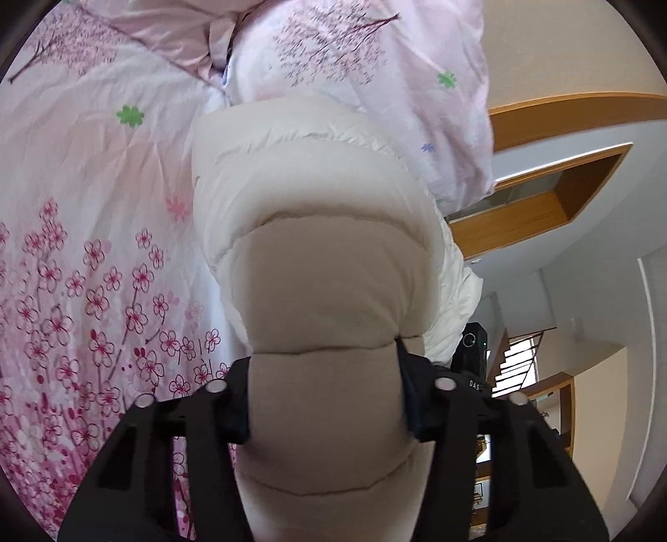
does the camera sit more than 200 millimetres from the cream quilted puffer jacket at (317, 250)
(Y/N)
Answer: N
How far does the camera sit from the pink floral duvet at (354, 54) (mm)? A rough figure will do.
Answer: 200 millimetres
How far into the scene is the surface at (358, 74), counting from the camera (mm)? A rough figure will do.
Answer: 220 millimetres
quick q: the surface at (331, 468) under 50 millimetres from the cam? (Y/N)
Answer: N
Please identify which of the surface at (397, 138) and the surface at (404, 424) is nearest the camera.
Answer: the surface at (404, 424)
